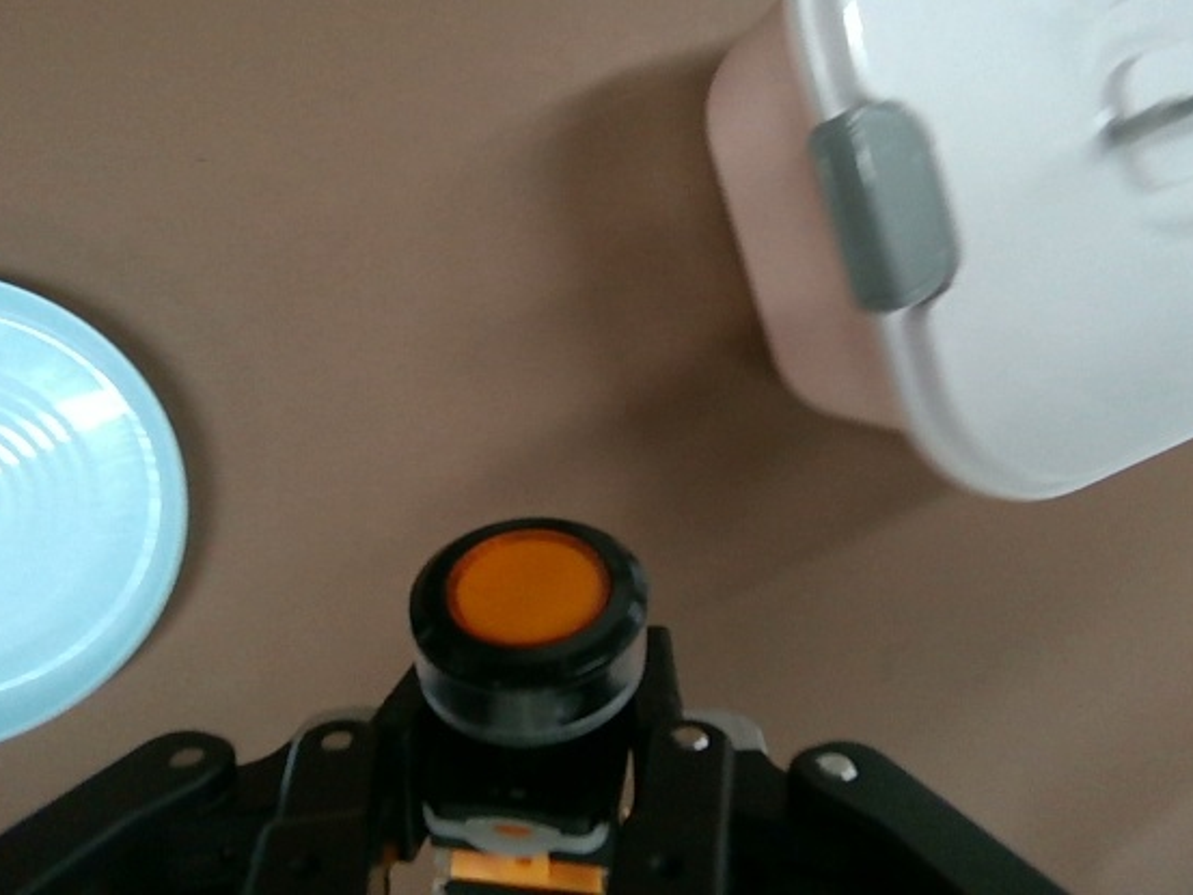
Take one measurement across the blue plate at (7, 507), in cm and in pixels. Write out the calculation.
True size ≈ 16.6 cm
Edge pixels: (45, 298), (45, 721)
Size in pixels = 721 - 298 = 423 px
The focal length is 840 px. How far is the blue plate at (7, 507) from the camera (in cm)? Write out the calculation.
Depth = focal length × true size / size in pixels = 840 × 16.6 / 423 = 33.0 cm
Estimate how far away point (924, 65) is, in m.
0.270
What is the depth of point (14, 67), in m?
0.330
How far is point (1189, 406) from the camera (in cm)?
31.3
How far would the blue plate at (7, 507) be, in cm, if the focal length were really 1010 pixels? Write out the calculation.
Depth = focal length × true size / size in pixels = 1010 × 16.6 / 423 = 39.6 cm
